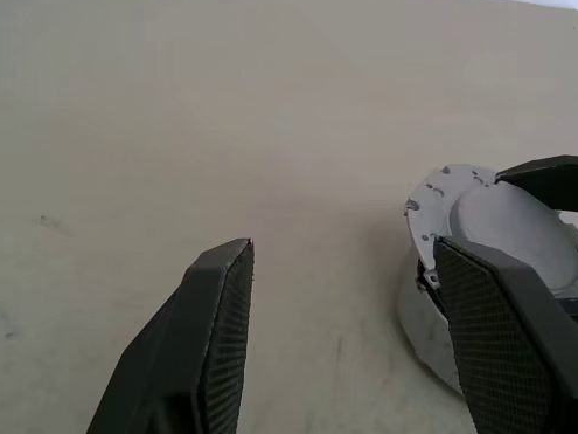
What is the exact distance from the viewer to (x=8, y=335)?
0.155 metres

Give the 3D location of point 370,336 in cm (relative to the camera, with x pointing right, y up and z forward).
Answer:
(3.3, -4.8, 18.5)

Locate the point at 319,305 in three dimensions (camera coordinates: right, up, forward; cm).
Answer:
(1.3, -3.7, 19.1)

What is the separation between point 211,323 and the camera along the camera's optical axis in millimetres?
69

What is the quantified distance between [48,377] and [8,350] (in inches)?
0.69

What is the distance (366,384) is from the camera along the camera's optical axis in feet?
0.555

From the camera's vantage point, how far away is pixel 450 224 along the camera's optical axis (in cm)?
18.9

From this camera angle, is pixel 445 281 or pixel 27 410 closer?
pixel 445 281

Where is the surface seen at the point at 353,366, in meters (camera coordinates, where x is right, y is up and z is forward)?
(0.024, -0.057, 0.173)

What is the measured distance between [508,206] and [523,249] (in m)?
0.022

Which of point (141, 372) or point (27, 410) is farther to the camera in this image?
point (27, 410)

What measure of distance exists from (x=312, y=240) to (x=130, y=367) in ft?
0.519

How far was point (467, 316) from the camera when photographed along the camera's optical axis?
8.7cm

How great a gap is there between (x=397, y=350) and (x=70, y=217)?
0.150m

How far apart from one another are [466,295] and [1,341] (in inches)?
5.85

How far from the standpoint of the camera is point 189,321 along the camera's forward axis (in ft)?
0.227

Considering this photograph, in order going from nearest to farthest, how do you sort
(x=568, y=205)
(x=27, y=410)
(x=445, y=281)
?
(x=445, y=281)
(x=27, y=410)
(x=568, y=205)

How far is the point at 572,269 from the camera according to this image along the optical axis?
18.6 centimetres

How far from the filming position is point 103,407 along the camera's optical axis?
0.200 ft

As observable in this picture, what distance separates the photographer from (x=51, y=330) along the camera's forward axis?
0.159m

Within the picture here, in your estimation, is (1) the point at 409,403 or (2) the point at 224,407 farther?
(1) the point at 409,403

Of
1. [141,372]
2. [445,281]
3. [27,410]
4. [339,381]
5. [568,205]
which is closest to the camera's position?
[141,372]
